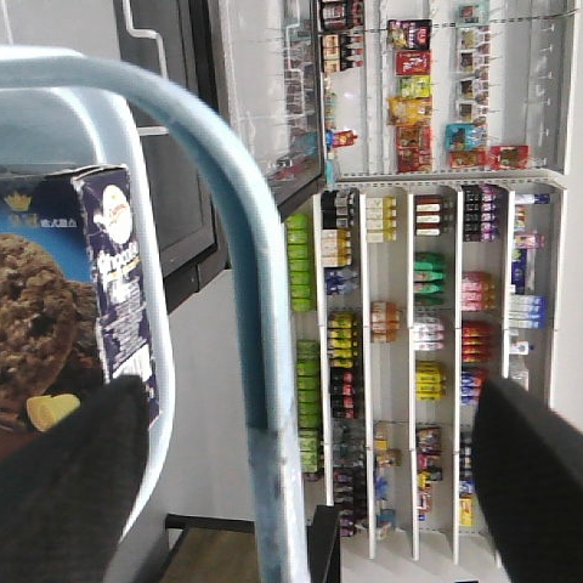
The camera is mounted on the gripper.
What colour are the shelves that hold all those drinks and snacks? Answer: White
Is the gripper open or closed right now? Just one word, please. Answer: Open
how much left or right till im lined up with the cookies at <20, 305> Answer: 0.118 m left
I want to know the distance between the gripper fingertips and the blue basket at <237, 182>. Answer: ~0.049 m
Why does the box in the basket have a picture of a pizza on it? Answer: It actually shows a cookie, not a pizza.
How far should the end effector advance along its axis to be level with the cookies at <20, 305>? Answer: ~0.121 m
